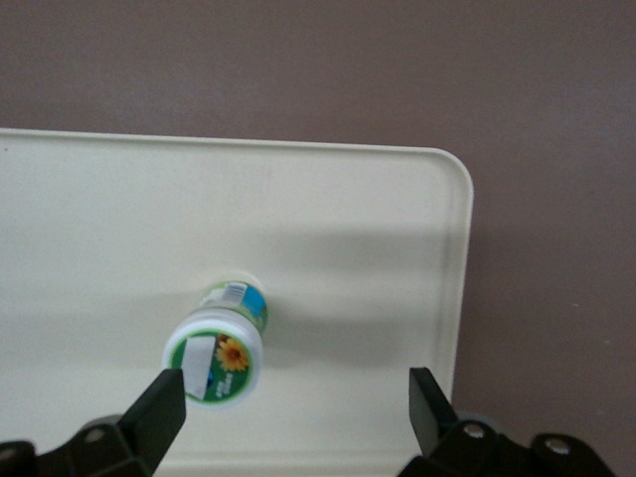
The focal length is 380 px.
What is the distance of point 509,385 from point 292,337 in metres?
0.19

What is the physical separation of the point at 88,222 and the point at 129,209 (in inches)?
1.22

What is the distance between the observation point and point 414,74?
0.28 metres

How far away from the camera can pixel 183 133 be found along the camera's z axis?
0.889 feet

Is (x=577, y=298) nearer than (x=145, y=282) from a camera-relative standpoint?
No

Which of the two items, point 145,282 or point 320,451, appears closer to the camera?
point 145,282

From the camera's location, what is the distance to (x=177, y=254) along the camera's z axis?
0.28 m

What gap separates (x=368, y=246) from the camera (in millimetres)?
293

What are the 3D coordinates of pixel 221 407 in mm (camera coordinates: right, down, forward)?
(-58, 96, 216)

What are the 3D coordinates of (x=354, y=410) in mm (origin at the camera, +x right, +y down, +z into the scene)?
(26, 142, 315)

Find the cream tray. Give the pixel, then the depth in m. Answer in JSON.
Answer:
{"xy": [98, 220], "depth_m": 0.275}

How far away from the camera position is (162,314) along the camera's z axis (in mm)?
291

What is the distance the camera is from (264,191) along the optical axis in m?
0.28

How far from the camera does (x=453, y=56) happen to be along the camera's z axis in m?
0.28

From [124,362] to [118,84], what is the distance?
20.5cm

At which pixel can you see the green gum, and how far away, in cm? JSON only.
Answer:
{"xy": [214, 357], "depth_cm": 21.1}

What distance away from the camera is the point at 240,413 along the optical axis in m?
0.31

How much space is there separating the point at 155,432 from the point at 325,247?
7.52 inches

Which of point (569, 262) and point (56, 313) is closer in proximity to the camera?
point (56, 313)
